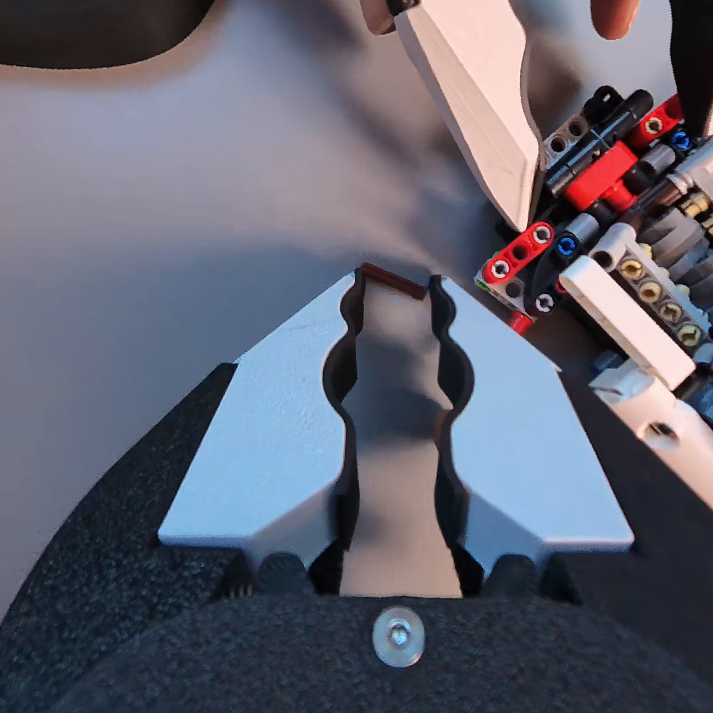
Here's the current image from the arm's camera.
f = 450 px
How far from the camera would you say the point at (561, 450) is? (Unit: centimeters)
7.4 centimeters
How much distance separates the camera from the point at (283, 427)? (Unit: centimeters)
8.3 centimeters
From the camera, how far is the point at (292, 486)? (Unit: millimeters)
73 millimeters
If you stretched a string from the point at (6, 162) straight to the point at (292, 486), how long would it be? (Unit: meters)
0.163 meters
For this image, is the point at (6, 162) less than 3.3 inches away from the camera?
no
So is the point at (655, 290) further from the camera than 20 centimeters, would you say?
no
